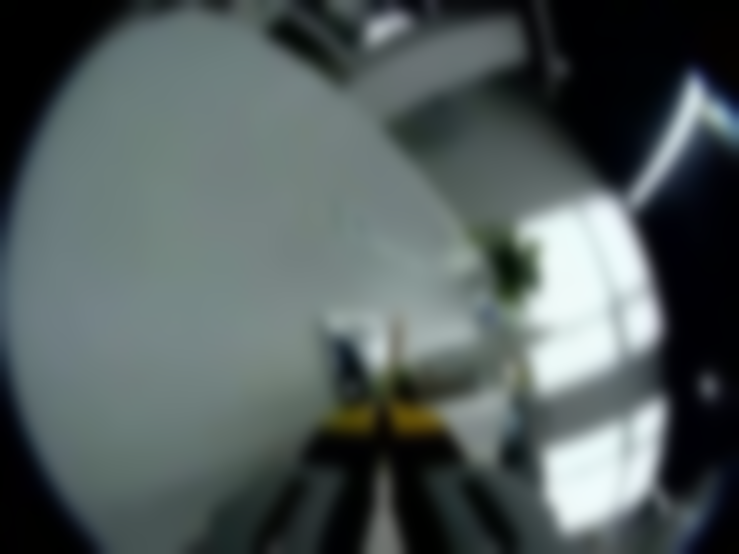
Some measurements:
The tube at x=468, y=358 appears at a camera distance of 0.234 metres.
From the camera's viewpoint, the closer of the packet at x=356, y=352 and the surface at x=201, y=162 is the surface at x=201, y=162.
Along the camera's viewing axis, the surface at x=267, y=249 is 0.175 metres out.
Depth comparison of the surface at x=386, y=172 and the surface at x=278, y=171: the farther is the surface at x=386, y=172.
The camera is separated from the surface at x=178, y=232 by 0.111 metres.
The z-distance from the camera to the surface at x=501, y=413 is 0.762 metres.
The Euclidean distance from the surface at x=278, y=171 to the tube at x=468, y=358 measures 0.275 metres.
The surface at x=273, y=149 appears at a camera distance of 0.214 metres.
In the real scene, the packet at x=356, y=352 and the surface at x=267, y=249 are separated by 0.117 metres, point to point.
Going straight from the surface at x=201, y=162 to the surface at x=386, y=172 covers 0.469 metres.
